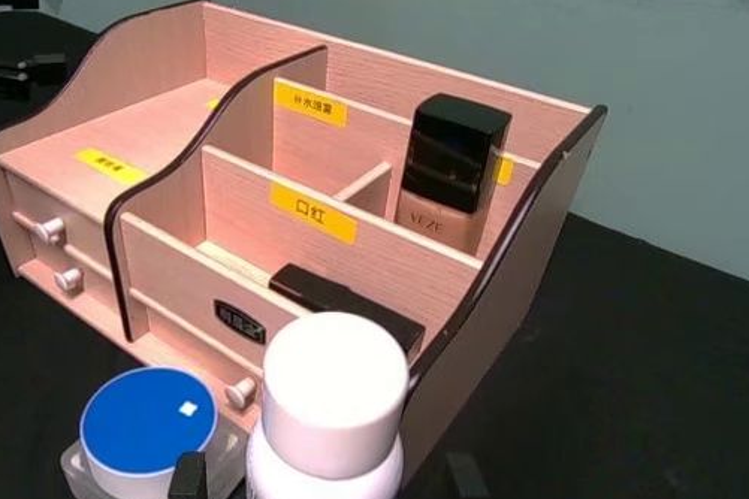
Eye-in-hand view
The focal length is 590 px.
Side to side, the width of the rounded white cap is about 3.4 cm.
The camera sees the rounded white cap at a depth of 13.3 cm.
